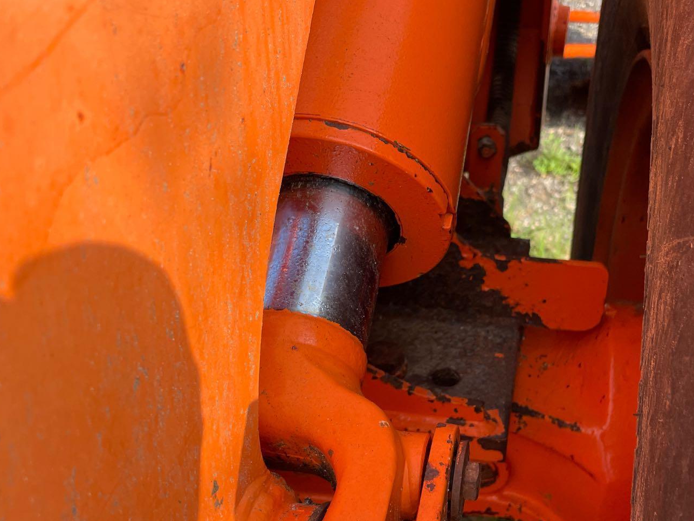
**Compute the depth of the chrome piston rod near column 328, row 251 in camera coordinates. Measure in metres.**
Around 0.744 m

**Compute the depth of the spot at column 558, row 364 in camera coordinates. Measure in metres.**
Around 0.949 m

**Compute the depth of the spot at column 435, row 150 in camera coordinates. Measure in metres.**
Around 0.765 m

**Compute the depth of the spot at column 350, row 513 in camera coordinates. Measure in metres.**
Around 0.621 m

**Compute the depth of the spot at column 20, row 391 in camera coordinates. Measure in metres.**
Around 0.448 m

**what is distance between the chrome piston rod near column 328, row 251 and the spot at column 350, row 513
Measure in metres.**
Around 0.203 m

